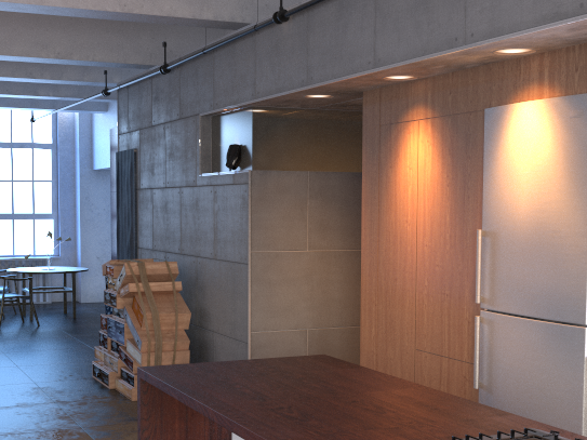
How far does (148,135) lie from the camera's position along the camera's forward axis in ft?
36.0

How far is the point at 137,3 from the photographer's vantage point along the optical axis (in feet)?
27.2

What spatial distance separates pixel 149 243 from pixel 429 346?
203 inches

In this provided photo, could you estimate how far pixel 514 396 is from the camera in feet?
18.5

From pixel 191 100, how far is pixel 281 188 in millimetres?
1772

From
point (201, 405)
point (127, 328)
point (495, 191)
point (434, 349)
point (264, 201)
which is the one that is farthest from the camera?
point (127, 328)

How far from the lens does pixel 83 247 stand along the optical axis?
58.9 feet

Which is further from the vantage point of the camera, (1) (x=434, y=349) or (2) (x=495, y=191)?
(1) (x=434, y=349)

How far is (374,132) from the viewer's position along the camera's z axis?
23.9ft

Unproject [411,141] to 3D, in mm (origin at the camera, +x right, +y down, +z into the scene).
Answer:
(828, -552, 6815)

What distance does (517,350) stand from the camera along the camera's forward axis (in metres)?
5.62

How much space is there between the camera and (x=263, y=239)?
8314 millimetres

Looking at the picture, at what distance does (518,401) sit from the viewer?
5.60 meters

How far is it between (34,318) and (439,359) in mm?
10397

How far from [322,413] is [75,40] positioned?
25.8ft

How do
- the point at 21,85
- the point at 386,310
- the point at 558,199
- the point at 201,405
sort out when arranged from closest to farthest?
the point at 201,405 → the point at 558,199 → the point at 386,310 → the point at 21,85

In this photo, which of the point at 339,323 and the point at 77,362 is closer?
the point at 339,323

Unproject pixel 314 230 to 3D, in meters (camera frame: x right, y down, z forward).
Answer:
(0.18, 0.10, 8.52)

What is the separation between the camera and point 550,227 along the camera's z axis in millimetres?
5377

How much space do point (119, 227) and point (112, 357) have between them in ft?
9.37

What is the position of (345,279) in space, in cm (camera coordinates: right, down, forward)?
(47, 54, 867)

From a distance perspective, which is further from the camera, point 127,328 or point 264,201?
point 127,328

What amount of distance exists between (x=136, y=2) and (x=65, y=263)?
35.1ft
